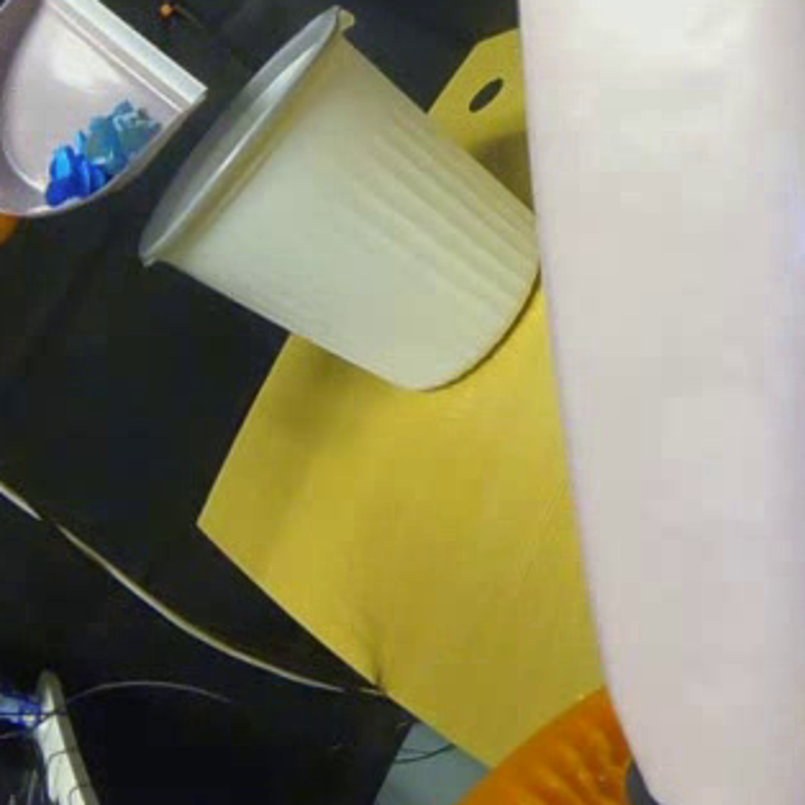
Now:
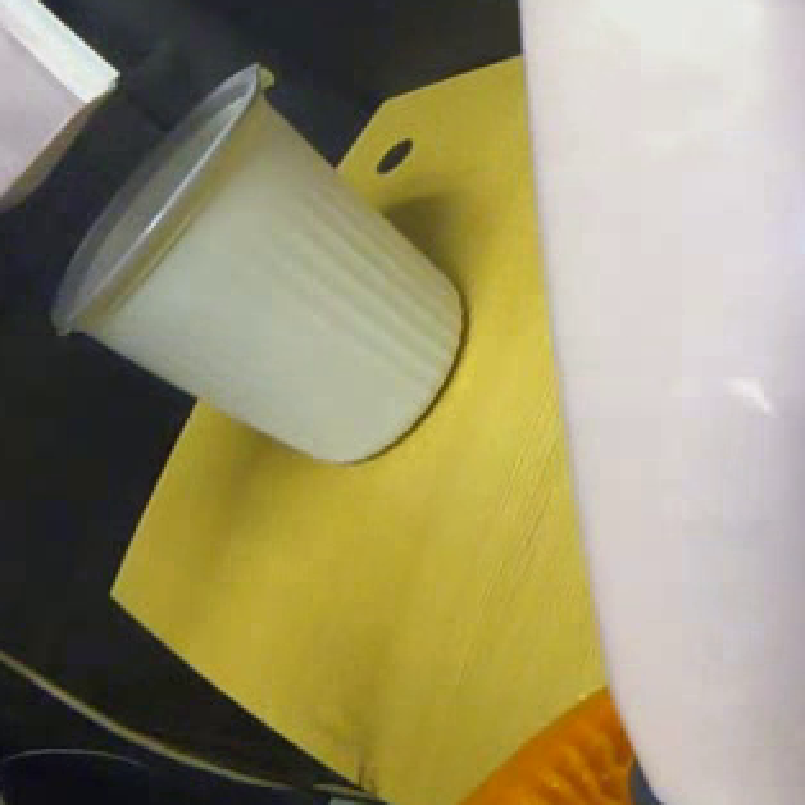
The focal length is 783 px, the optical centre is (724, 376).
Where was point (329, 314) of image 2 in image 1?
[407, 245]
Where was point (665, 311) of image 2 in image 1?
moved
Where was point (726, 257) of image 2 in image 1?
moved
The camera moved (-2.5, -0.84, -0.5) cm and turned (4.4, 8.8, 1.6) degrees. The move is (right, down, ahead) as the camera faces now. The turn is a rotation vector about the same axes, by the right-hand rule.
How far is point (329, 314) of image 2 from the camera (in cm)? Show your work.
In image 1: (407, 245)
Lens distortion: too large to triangulate
Depth by eye ≈ 39.2 cm
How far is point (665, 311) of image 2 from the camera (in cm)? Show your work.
In image 1: it moved, so can't triangulate
Depth by eye ≈ 8.4 cm
